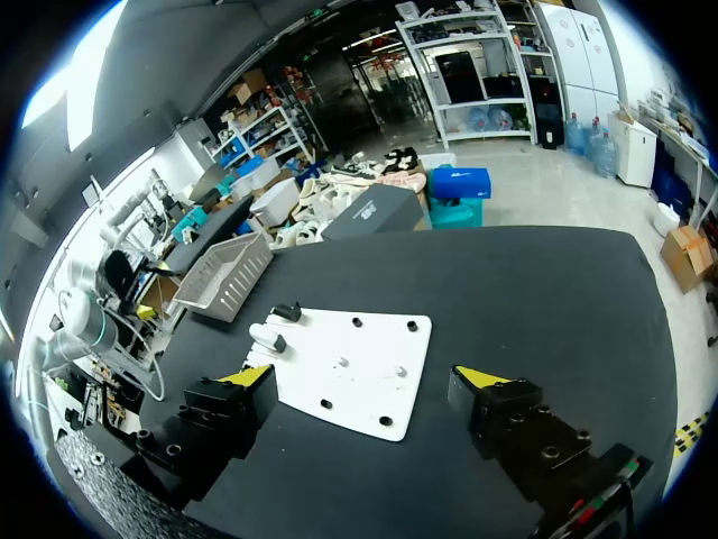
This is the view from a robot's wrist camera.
- closer to camera (the point at (471, 387) vs the board @ (359, 393)): point at (471, 387)
- the point at (239, 160) depth value (inches): 142.3
- estimated depth of the point at (359, 435) (inches): 9.1
- closest between the point at (429, 279) and the point at (536, 162): point at (429, 279)
- depth to the point at (298, 378) (inches): 12.1
